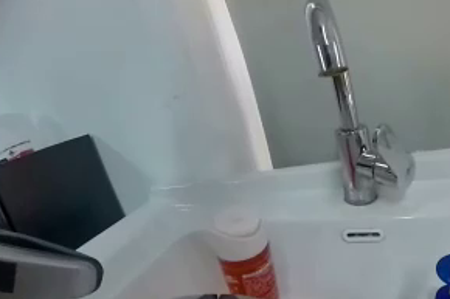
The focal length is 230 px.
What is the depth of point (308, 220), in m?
0.325
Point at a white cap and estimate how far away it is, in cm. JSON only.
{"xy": [236, 236], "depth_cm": 21.3}
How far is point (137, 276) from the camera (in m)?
0.334
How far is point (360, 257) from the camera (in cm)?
28.1
